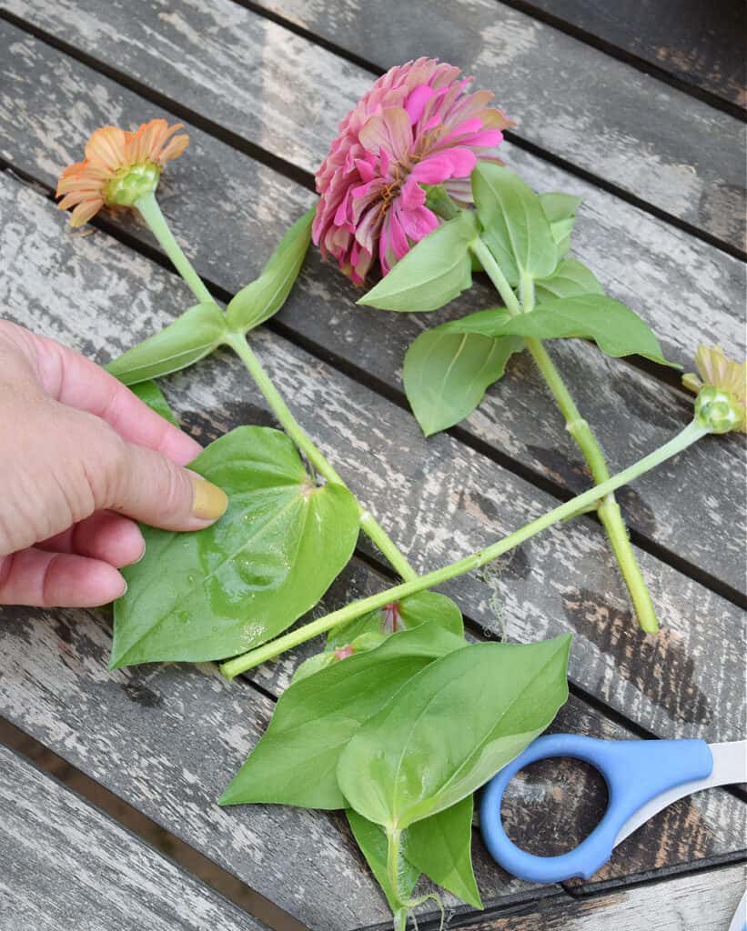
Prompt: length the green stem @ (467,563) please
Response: 16.2 centimetres

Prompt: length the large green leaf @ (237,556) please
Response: 8.2 centimetres

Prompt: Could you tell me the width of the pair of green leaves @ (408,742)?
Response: 8.0 centimetres

